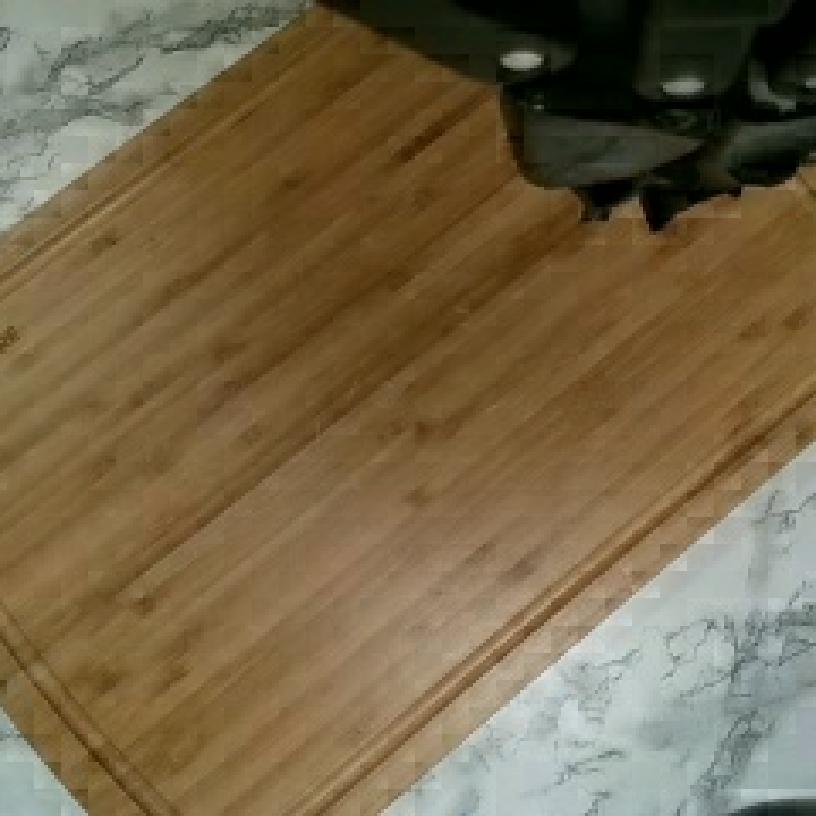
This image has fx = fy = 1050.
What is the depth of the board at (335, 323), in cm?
46.6
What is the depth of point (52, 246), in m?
0.470
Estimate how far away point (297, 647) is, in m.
0.432
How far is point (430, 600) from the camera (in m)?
0.435
